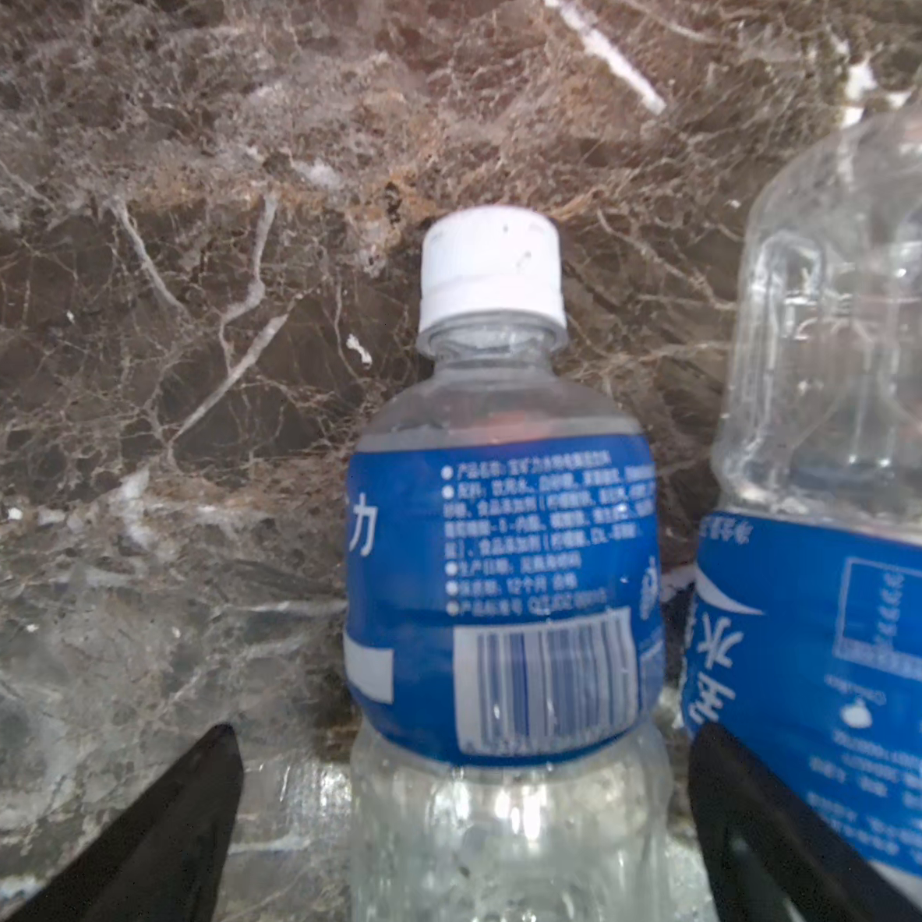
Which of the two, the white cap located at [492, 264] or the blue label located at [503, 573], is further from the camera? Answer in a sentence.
Checking the white cap located at [492, 264] against the blue label located at [503, 573], the farther from the camera turns out to be the white cap.

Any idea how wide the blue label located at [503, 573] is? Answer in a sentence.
In reality, the blue label located at [503, 573] is 0.053 metres wide.

